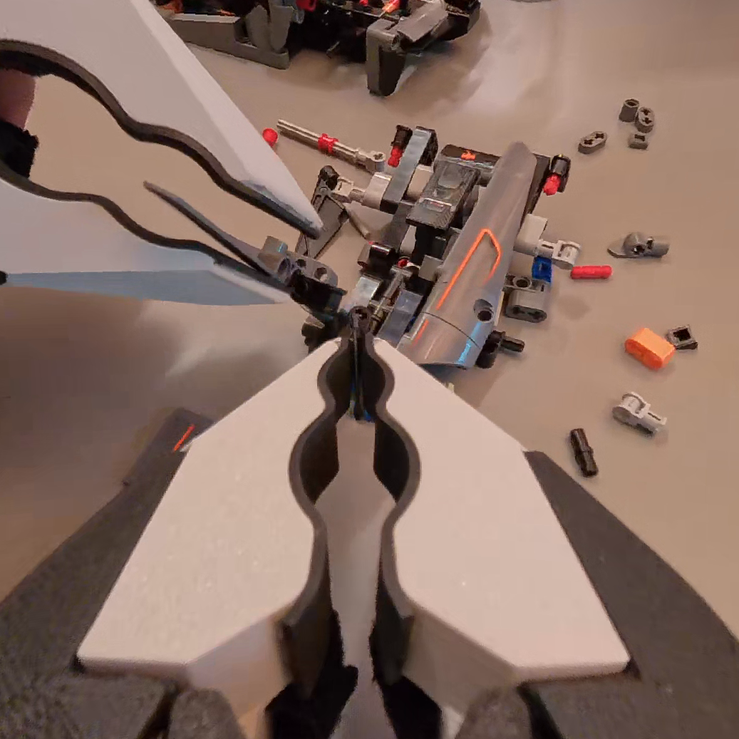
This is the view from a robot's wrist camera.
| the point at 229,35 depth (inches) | 12.9 |
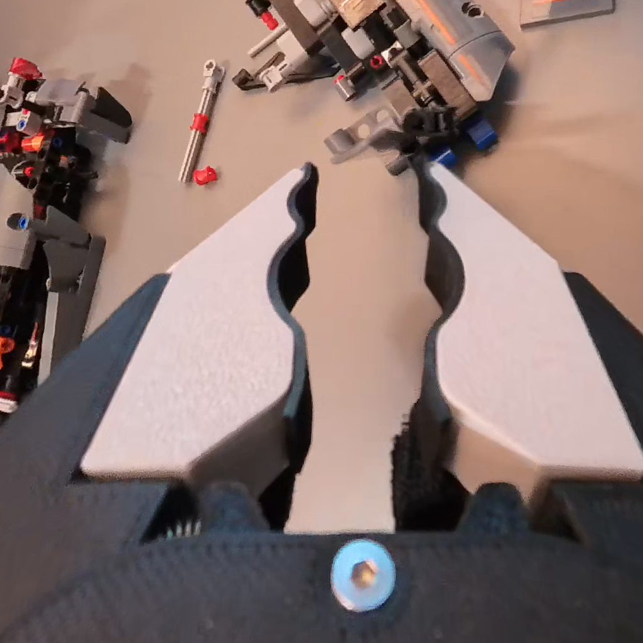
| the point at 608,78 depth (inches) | 6.1 |
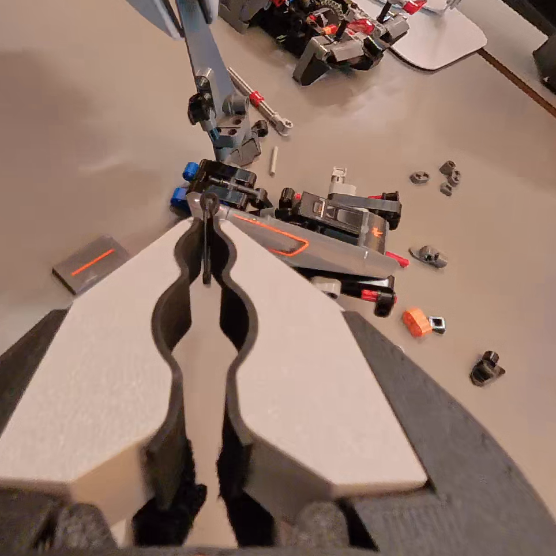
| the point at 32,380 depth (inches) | 2.9 |
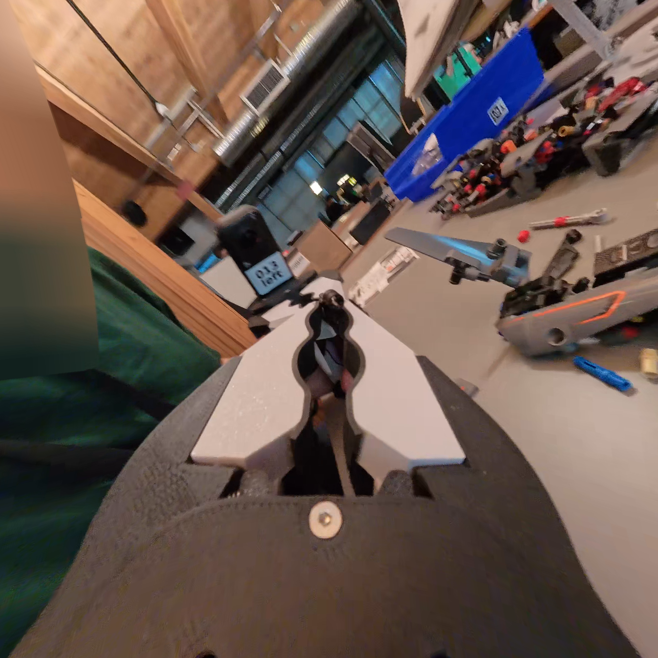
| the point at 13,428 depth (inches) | 6.7 |
